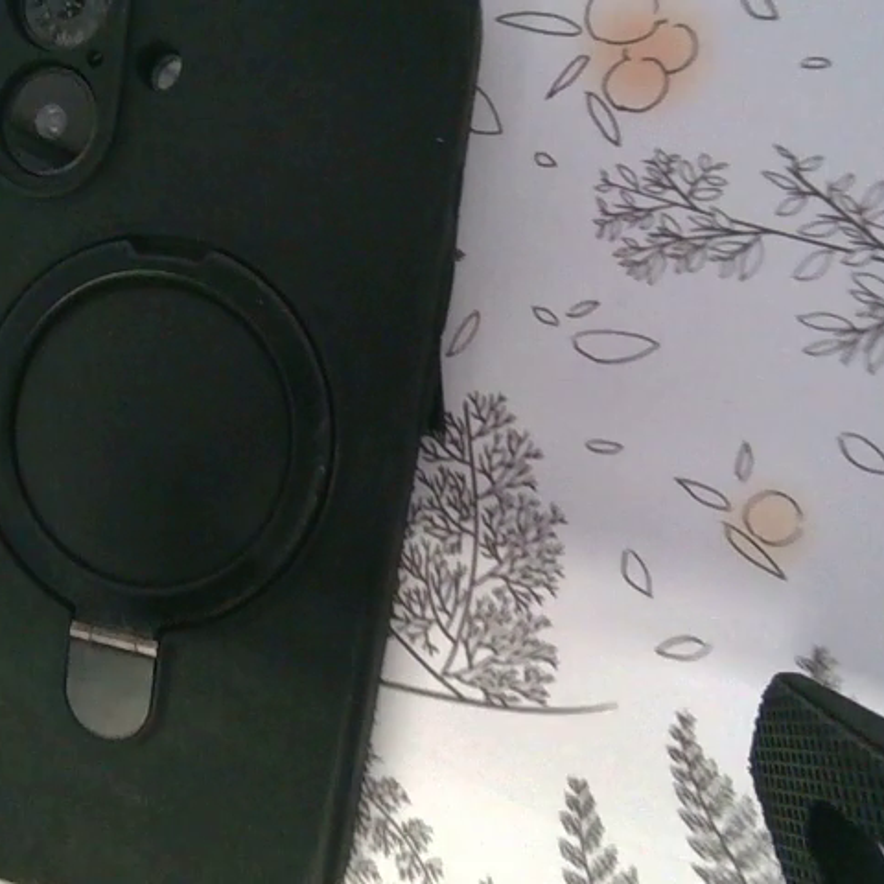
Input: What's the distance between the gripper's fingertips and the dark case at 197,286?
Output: About 6 centimetres.
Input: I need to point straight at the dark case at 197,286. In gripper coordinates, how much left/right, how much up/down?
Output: Left by 3 centimetres and up by 4 centimetres.
